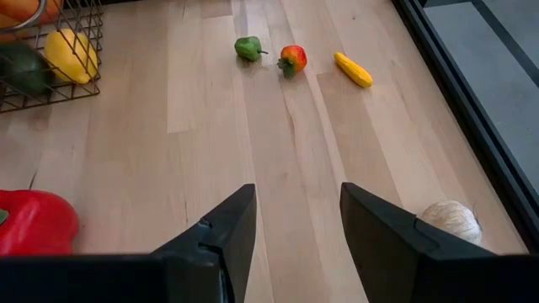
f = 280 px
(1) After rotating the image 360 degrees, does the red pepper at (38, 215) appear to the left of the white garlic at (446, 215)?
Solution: yes
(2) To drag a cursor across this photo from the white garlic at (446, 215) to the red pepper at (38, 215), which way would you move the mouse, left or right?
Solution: left
